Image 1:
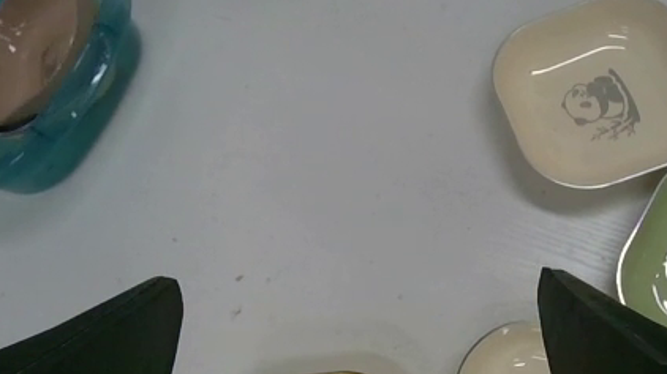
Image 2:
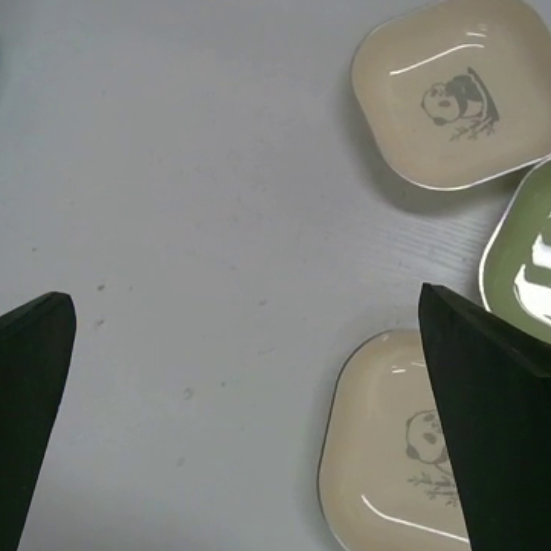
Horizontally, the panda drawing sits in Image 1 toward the right.
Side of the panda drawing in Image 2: right.
